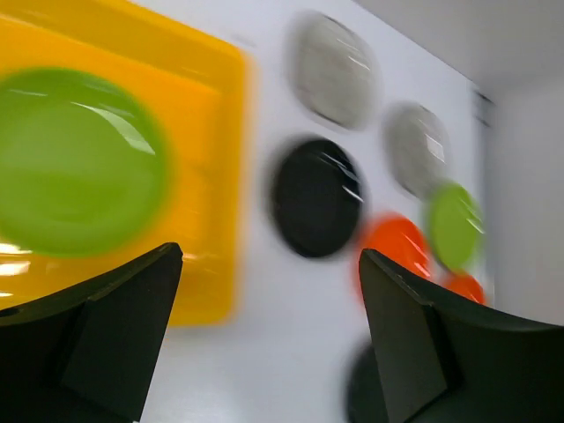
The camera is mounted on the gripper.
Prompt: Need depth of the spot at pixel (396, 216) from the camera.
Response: 50.5 cm

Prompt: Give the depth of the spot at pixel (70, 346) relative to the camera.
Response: 7.6 cm

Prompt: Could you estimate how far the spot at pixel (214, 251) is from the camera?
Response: 33.5 cm

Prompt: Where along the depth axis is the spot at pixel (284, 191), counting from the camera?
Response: 39.0 cm

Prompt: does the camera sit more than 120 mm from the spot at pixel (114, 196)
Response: yes

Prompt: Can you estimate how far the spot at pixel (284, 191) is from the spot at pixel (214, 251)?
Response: 10.7 cm

